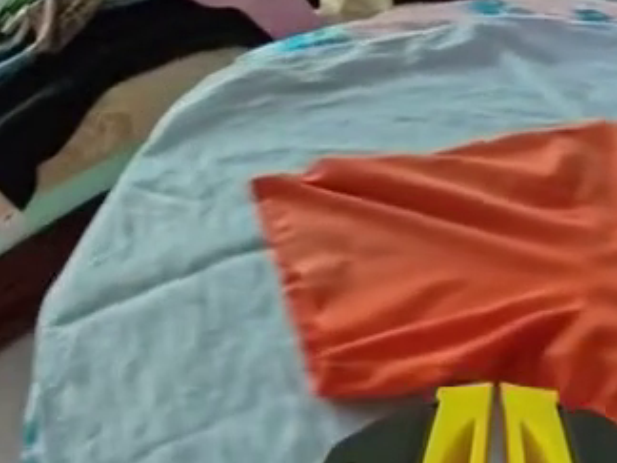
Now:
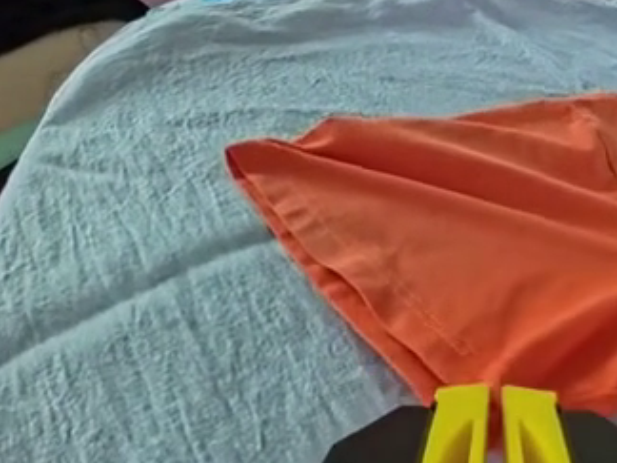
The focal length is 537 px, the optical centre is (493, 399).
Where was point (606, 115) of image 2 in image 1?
[591, 141]
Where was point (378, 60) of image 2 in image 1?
[400, 102]
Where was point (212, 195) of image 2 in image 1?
[236, 213]
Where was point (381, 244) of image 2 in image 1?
[341, 253]
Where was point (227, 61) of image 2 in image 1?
[277, 108]
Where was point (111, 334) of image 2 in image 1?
[150, 304]
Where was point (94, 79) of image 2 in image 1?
[176, 122]
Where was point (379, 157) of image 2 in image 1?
[358, 187]
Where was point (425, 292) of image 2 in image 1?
[359, 288]
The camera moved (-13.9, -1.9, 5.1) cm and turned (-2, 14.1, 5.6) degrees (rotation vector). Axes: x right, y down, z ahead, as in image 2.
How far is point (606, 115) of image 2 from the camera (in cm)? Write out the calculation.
Same point in image 1: (591, 141)
Lens distortion: too large to triangulate
Depth ≈ 39.2 cm
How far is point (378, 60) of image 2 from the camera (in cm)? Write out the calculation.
Same point in image 1: (400, 102)
Lens distortion: too large to triangulate
Depth ≈ 37.6 cm
